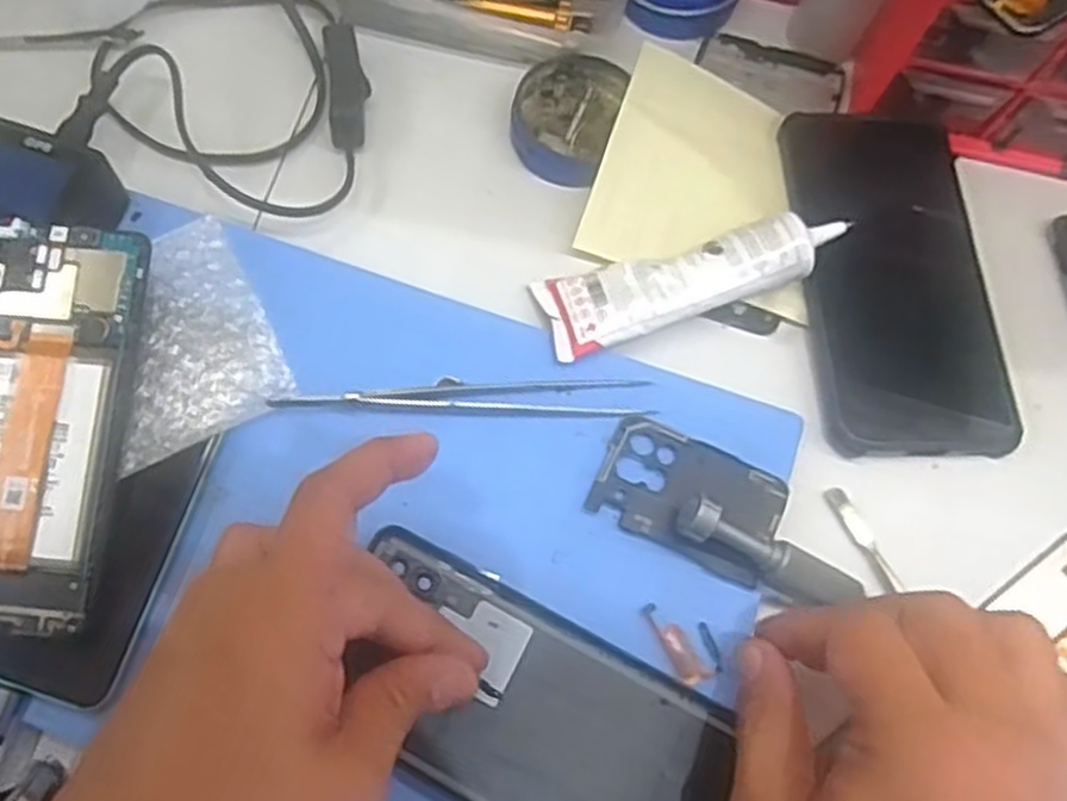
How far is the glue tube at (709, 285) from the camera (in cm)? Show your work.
Edges: (543, 312), (854, 223)
True size across the view ≈ 13.7 cm
Size in pixels = √((854 − 543)² + (312 − 223)²) = 323 px
Focal length ≈ 880 px
Distance from the camera = focal length × true size / size in pixels = 880 × 13.7 / 323 = 37.3 cm
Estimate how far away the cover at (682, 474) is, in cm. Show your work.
Edges: (605, 452), (776, 534)
True size across the view ≈ 7.5 cm
Size in pixels = √((776 − 605)² + (534 − 452)²) = 190 px
Distance from the camera = focal length × true size / size in pixels = 880 × 7.5 / 190 = 34.7 cm
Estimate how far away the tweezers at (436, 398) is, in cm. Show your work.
Edges: (268, 405), (652, 410)
True size across the view ≈ 15.9 cm
Size in pixels = √((652 − 268)² + (410 − 405)²) = 384 px
Distance from the camera = focal length × true size / size in pixels = 880 × 15.9 / 384 = 36.4 cm
